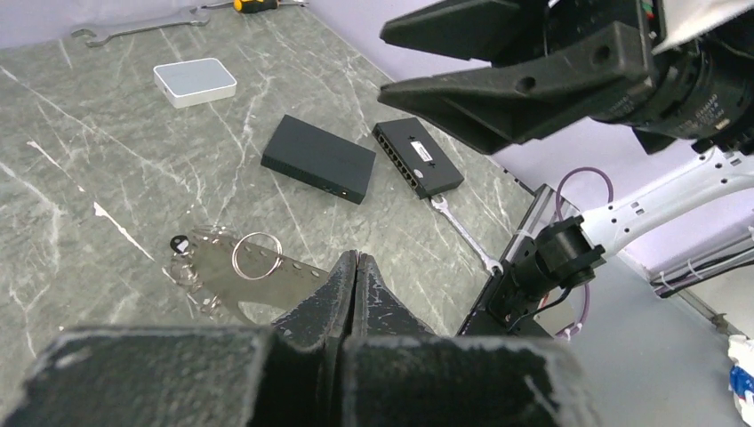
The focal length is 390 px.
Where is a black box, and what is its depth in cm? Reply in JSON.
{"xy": [318, 169], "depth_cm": 56.6}
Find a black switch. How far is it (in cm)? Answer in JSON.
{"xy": [416, 169], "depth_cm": 65.5}
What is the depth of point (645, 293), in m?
0.74
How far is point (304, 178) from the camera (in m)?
0.56
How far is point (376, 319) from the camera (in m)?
0.08
